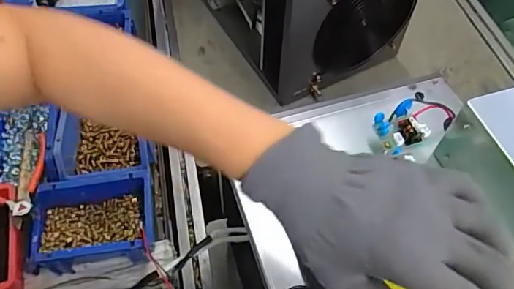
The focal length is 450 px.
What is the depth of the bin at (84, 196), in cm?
56.6
